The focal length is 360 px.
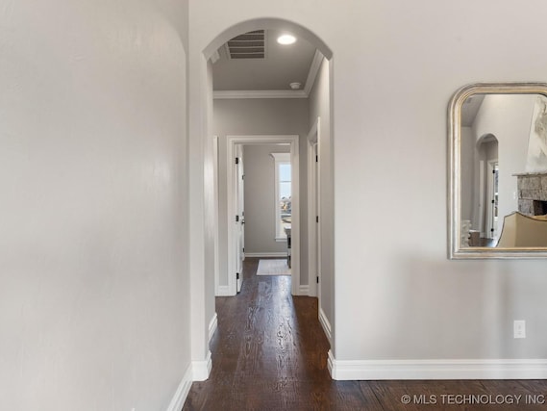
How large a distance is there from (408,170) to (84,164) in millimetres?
1912

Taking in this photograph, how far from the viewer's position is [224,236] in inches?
171

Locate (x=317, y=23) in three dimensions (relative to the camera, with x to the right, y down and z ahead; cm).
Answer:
(28, -116, 228)

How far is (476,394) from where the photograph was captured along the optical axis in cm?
214

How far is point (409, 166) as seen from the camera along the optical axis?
230cm

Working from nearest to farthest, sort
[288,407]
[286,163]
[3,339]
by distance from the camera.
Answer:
[3,339], [288,407], [286,163]

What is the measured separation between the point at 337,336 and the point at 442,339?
676mm

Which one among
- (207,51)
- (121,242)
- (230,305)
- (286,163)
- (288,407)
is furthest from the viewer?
(286,163)

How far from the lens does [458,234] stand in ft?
7.51

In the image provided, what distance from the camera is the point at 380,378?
2.30 metres

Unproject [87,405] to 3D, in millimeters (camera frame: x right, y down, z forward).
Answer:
(-540, 579, 1022)

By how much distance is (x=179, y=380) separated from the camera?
2008mm

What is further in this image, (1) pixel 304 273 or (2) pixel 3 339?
(1) pixel 304 273

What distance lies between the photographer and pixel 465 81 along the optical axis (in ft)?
7.51

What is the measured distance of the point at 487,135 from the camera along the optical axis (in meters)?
2.30

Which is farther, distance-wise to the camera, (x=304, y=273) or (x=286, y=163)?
(x=286, y=163)

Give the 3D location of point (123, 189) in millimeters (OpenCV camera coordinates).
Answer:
(-540, -59, 1273)

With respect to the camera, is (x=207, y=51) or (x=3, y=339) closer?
(x=3, y=339)

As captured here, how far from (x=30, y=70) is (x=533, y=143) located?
2692mm

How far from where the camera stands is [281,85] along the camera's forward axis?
4099 millimetres

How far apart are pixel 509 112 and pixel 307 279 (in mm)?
2801

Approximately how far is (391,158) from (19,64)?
2022mm

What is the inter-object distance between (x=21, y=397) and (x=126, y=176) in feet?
2.48
